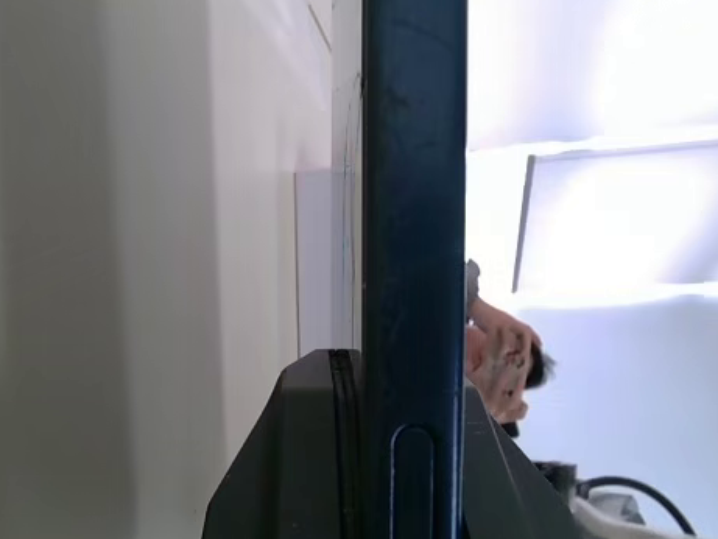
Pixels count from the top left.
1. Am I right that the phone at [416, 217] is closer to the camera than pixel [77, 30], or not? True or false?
True.
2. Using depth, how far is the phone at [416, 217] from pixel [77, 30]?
7.2 centimetres.
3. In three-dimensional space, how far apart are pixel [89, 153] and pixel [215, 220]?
4.9 centimetres.
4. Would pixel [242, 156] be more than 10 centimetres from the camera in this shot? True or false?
True.
